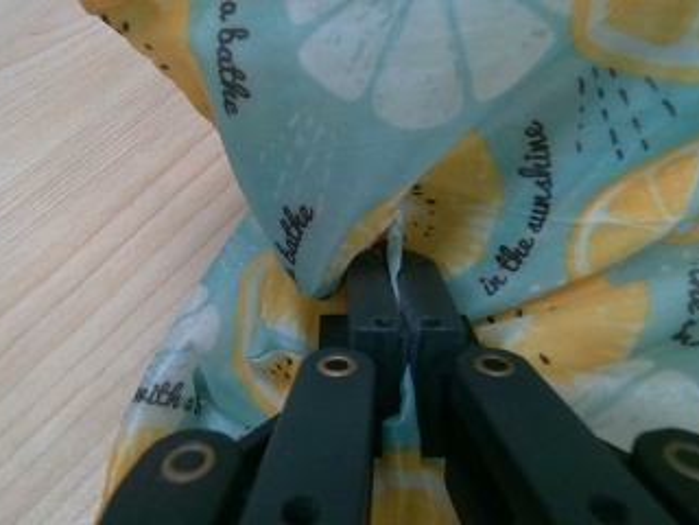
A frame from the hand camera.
Camera-to-spot at pixel (311, 154) range?
=> About 7.9cm.
distance camera the spot at pixel (346, 228)
=> 8.4cm.
Distance, the spot at pixel (191, 403) to the spot at pixel (361, 189)?
=> Looks like 5.5cm.
depth of the spot at pixel (361, 189)
=> Its depth is about 9.5cm.
The spot at pixel (191, 403) nearer to the lens than the spot at pixel (36, 173)? Answer yes or no.
=> Yes
Quick one: depth of the spot at pixel (671, 366)?
=> Its depth is about 8.9cm.
What's the distance between the spot at pixel (346, 228) and the spot at pixel (36, 173)?
=> About 13.0cm, straight-line.
